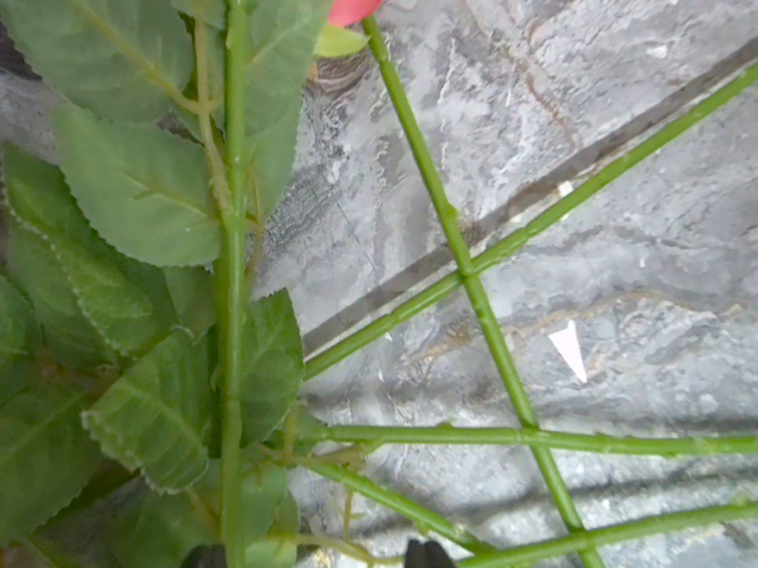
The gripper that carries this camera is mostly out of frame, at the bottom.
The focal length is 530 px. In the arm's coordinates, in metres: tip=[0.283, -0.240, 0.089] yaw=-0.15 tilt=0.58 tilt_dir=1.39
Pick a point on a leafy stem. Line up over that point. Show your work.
Leafy stem: at (234, 271)
Going straight down, the gripper lands at: (310, 467)
Error right in the image ≈ -0.020 m
Error up in the image ≈ 0.053 m
Image right, in the arm's axes = (cos(yaw), sin(yaw)) = (cos(-0.15), sin(-0.15)) = (0.989, -0.149)
Image up, in the arm's axes = (-sin(yaw), cos(yaw)) = (0.149, 0.989)
Move = error right * image right + error up * image up = -0.020 * (0.989, -0.149) + 0.053 * (0.149, 0.989) = (-0.012, 0.055) m
New position = tip + move = (0.283, -0.240) + (-0.012, 0.055) = (0.271, -0.185) m
Distance to move = sqrt((-0.012)^2 + 0.055^2) = 0.056 m
Lined up before moving (within 0.02 m)? 0.056 >= 0.02, so no
